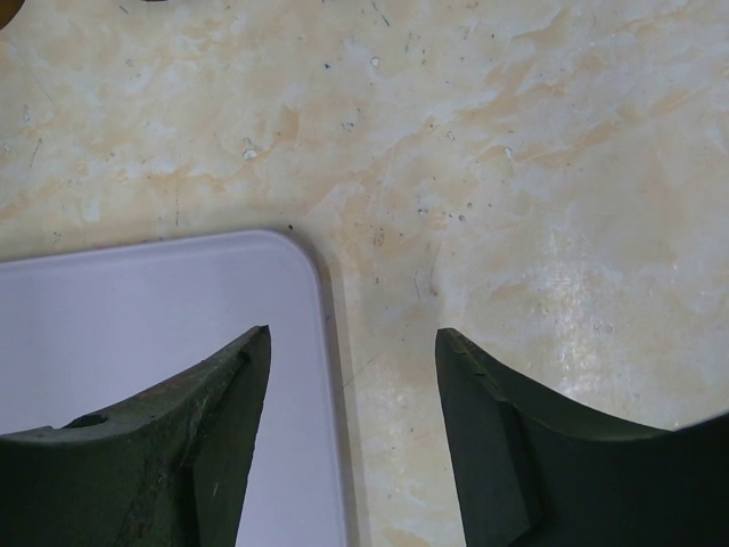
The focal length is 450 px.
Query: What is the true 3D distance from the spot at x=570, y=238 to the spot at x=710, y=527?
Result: About 0.195 m
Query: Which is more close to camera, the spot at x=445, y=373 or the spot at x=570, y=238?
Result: The spot at x=445, y=373
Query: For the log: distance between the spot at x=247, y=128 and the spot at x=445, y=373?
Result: About 0.183 m
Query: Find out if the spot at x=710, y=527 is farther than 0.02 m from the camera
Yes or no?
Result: Yes
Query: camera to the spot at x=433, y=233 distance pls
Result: About 0.230 m
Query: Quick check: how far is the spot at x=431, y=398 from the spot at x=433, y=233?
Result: About 0.086 m
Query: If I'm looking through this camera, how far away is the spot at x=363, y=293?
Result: About 0.239 m
